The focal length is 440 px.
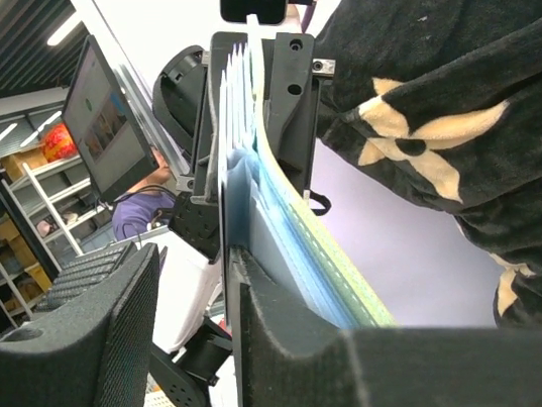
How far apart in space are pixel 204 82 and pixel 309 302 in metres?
0.259

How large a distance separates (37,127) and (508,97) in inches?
193.21

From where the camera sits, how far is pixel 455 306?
69.7cm

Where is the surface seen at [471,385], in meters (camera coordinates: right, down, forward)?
(0.015, 0.013, 0.034)

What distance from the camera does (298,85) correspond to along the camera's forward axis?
239mm

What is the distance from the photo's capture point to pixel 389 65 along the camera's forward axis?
0.432 metres

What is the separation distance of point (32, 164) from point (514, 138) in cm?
435.2

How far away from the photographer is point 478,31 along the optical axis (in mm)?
387

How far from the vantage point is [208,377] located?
1.635 ft

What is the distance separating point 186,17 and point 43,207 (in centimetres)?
391.7

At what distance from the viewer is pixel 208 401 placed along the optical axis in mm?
503

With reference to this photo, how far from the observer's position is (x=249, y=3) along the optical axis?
26.7 cm

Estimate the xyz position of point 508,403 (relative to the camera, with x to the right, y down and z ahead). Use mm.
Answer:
(17, 14, 34)

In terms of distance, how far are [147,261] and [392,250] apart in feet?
2.022

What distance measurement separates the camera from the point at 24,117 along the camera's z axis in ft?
14.202

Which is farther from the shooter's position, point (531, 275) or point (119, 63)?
point (119, 63)

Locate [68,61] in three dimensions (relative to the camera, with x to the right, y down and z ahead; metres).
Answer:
(-2.168, -1.524, 4.364)

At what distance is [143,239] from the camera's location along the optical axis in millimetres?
698

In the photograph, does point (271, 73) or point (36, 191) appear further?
point (36, 191)

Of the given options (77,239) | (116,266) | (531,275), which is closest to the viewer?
(531,275)

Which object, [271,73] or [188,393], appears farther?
[188,393]

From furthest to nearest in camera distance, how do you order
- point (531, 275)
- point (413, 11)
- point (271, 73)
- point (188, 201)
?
point (531, 275), point (413, 11), point (188, 201), point (271, 73)

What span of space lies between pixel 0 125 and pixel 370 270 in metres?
4.576
